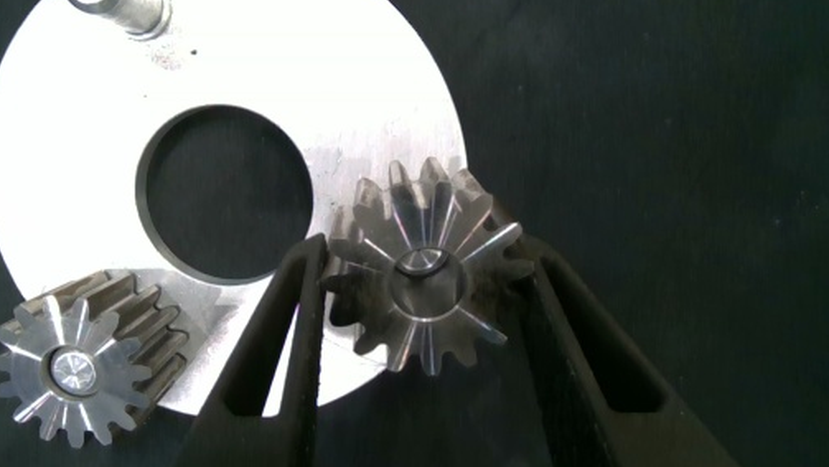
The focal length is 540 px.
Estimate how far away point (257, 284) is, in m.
0.157
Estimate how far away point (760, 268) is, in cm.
16.0
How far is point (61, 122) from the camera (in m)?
0.148
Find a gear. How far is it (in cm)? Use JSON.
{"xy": [91, 363], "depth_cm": 13.4}
